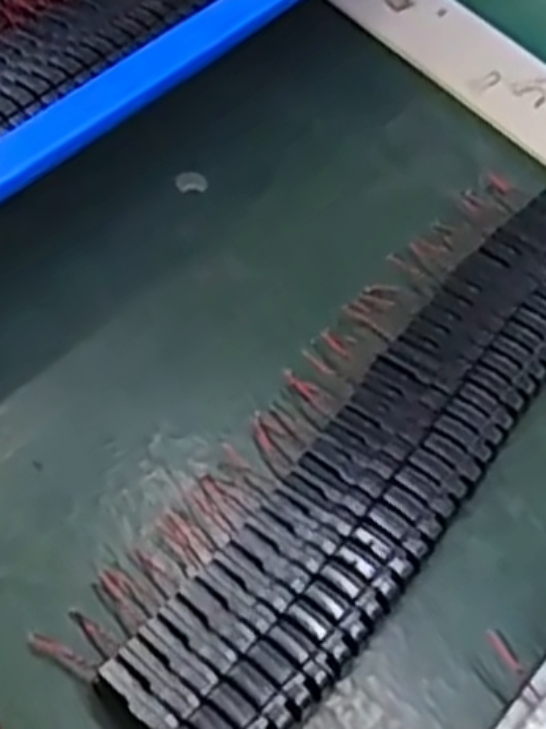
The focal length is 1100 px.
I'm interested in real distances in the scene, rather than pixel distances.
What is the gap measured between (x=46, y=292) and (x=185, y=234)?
4.8 centimetres

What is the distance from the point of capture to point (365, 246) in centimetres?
33.6

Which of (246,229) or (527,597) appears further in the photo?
(246,229)

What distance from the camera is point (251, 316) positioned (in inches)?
12.54

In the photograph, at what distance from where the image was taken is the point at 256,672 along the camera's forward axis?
0.249m

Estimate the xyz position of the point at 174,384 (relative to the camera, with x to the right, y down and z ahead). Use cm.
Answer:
(-2.7, 0.5, 30.0)

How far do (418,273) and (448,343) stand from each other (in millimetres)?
30

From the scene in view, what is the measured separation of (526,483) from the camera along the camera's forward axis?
0.992 ft

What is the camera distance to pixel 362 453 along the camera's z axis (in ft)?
0.935

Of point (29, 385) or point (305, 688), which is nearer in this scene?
point (305, 688)

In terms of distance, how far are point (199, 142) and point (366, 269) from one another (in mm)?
75

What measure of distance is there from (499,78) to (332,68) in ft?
0.198

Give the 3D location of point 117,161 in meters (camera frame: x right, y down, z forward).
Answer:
(-0.050, -0.066, 0.349)

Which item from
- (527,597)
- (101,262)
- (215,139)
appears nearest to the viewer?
(527,597)

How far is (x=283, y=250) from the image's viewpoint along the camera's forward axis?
1.102 feet

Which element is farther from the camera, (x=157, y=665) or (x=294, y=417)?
(x=294, y=417)

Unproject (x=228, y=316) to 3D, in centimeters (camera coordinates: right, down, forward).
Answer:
(-1.3, -1.4, 31.8)

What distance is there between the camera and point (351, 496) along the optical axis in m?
0.277

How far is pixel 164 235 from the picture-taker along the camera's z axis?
331 mm

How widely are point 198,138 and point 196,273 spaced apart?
6.0cm

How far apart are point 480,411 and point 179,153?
0.132 meters

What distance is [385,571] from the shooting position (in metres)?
0.266

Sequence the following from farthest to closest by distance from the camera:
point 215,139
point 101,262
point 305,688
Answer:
point 215,139, point 101,262, point 305,688
